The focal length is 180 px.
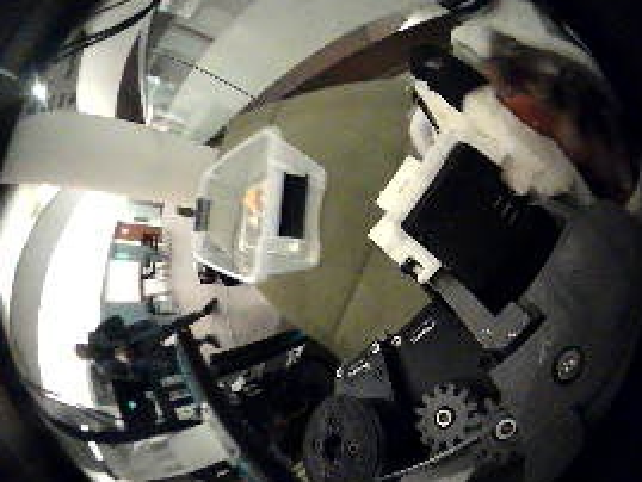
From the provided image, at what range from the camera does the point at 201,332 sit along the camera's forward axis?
2235 mm

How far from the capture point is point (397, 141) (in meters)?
0.344

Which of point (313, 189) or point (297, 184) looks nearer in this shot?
point (297, 184)

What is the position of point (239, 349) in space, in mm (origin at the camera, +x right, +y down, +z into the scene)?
(-213, 284, 394)

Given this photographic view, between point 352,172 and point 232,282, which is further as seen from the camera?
point 232,282

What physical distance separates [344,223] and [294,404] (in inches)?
26.45

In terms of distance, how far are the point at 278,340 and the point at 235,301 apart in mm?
1404

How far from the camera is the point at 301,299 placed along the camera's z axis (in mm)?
476

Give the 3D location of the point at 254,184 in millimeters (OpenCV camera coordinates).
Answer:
(-253, -213, 633)

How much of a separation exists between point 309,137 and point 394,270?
1.514 feet

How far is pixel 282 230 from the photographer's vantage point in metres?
0.320

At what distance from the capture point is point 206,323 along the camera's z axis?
83.03 inches

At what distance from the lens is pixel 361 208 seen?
0.388m

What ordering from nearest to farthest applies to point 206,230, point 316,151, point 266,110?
point 316,151 < point 206,230 < point 266,110

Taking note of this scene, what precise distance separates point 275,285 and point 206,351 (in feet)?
8.863

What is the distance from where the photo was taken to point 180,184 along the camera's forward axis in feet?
3.614

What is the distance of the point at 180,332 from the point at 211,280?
1830 mm

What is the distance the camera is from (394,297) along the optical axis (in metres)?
0.326

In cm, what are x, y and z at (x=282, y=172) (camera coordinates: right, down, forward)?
(-6.9, -12.4, 30.8)

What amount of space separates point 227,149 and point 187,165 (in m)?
0.487

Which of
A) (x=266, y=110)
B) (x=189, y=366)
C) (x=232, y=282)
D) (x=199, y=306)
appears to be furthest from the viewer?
(x=199, y=306)

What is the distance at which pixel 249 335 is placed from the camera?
1448 mm

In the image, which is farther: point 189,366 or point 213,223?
point 213,223
